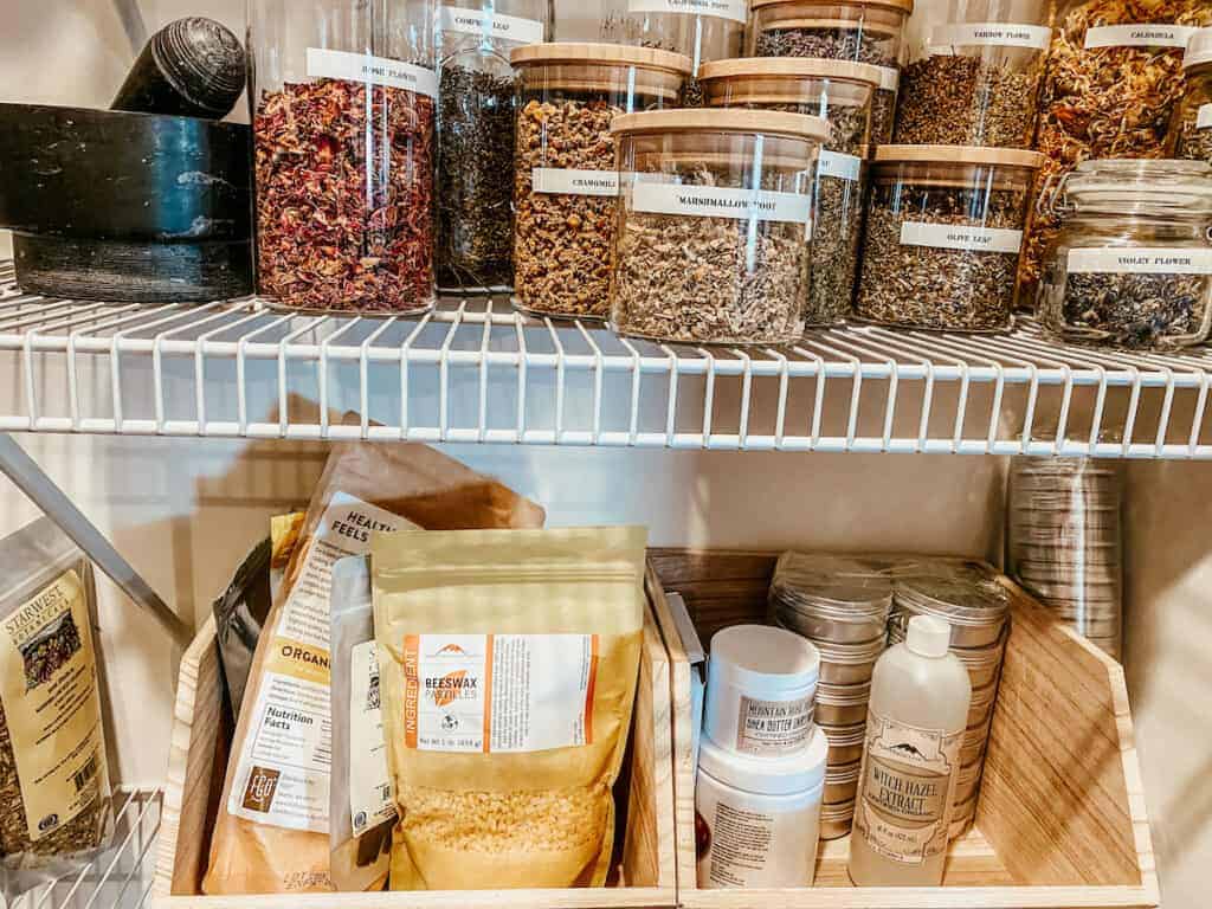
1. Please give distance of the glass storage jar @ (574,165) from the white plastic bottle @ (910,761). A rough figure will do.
about 45 centimeters
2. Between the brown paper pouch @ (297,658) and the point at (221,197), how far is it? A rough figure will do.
about 29 centimeters
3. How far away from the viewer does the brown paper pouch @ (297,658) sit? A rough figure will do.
about 86 centimeters
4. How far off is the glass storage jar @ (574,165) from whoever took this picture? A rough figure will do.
about 81 centimeters
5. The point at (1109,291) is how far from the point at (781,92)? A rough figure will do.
about 23 centimeters
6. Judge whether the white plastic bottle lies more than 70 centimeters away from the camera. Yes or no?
yes
